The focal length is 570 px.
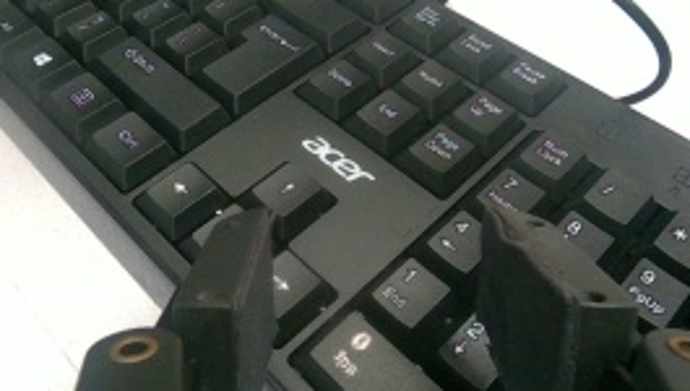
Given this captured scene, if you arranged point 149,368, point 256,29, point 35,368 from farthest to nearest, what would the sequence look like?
point 256,29 > point 35,368 > point 149,368

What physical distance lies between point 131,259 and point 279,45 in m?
0.079

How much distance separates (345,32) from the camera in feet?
0.598

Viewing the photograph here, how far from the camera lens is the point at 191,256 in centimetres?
13.4

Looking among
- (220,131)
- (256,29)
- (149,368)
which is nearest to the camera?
(149,368)

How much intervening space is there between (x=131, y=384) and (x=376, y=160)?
10.3cm

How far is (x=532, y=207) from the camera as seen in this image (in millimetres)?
142

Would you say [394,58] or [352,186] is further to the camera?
[394,58]

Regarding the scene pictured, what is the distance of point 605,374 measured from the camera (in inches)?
2.74

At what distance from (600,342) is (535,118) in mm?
105

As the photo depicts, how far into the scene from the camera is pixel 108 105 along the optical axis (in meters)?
0.161

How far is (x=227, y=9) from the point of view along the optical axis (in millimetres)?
187

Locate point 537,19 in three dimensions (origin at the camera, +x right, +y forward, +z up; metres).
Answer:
(0.075, 0.227, 0.069)

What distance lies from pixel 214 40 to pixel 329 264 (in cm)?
8.7

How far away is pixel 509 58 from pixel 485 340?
94 mm

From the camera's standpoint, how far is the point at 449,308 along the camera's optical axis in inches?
4.97

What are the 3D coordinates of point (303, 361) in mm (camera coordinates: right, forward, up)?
(-9, 118, -35)

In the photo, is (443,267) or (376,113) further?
(376,113)

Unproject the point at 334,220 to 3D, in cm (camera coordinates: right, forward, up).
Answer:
(-0.3, 14.2, -0.6)

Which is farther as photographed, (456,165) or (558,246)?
(456,165)

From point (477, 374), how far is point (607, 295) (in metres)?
0.051

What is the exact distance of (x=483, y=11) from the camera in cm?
22.9

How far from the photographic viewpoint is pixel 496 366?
111mm
